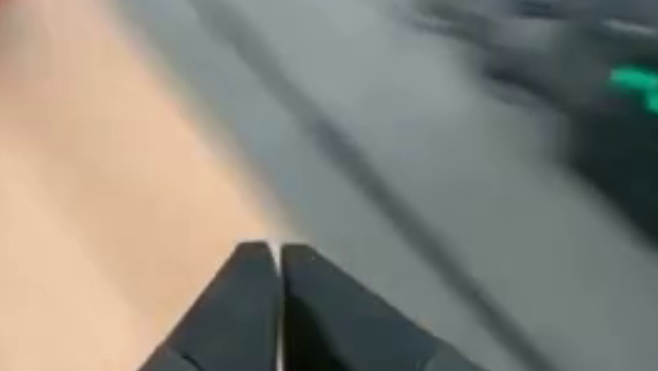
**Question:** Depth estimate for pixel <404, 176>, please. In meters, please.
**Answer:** 2.45

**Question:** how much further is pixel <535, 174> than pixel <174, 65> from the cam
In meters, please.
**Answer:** 0.56

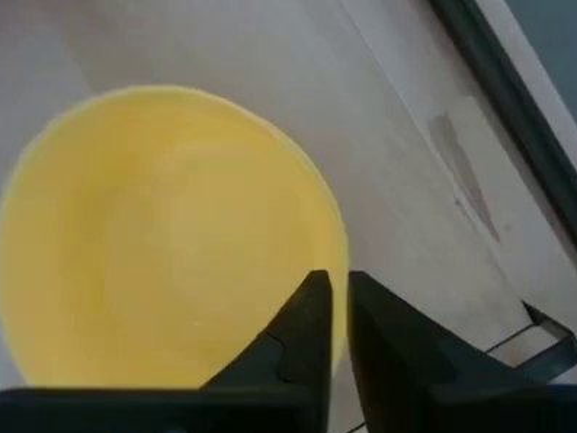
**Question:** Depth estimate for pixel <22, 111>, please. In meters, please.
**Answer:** 0.20

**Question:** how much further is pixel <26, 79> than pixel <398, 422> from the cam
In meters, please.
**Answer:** 0.13

